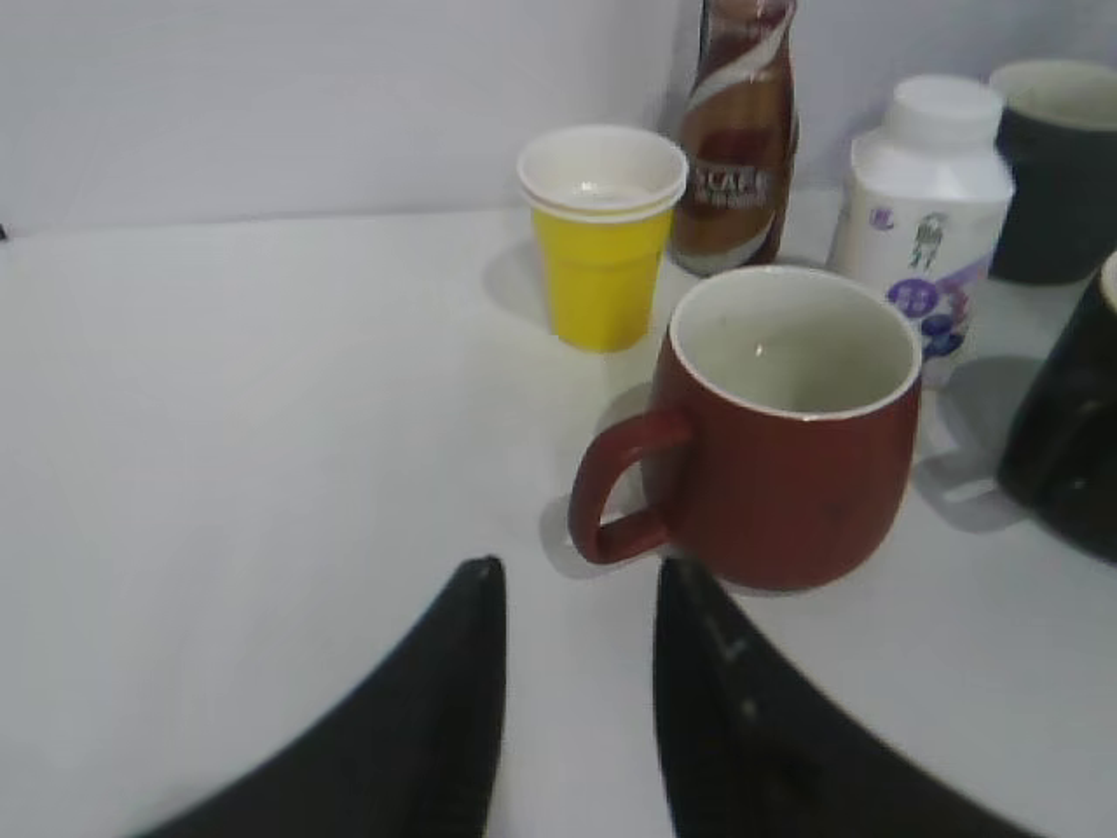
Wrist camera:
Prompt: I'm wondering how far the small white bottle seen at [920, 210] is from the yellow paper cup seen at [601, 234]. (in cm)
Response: Best guess: 11.9 centimetres.

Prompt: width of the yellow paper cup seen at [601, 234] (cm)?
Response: I'd estimate 5.7 centimetres.

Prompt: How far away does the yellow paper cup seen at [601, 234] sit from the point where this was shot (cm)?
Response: Looks like 34.5 centimetres.

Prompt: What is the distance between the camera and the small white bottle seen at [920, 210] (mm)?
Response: About 319 millimetres from the camera.

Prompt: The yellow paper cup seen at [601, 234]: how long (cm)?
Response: My estimate is 9.8 centimetres.

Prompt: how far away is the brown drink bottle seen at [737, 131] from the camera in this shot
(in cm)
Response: 39.0 centimetres or so.

